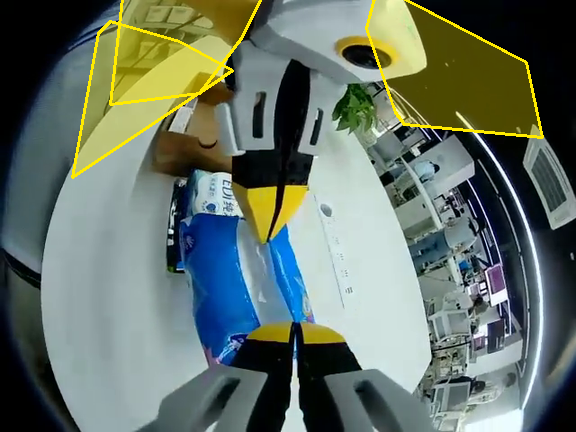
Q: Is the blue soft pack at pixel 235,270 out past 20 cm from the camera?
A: nope
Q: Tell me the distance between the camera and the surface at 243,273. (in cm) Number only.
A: 12.4
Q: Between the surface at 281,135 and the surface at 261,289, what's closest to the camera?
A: surface at 281,135
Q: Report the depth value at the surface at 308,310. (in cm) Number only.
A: 13.4
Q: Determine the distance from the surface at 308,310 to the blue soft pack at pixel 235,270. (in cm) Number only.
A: 6.0
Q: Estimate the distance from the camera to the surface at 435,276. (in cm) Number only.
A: 225.9
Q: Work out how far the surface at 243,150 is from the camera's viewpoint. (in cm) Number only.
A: 8.8
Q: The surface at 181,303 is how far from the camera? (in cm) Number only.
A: 20.4
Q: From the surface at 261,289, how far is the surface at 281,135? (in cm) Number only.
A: 10.3
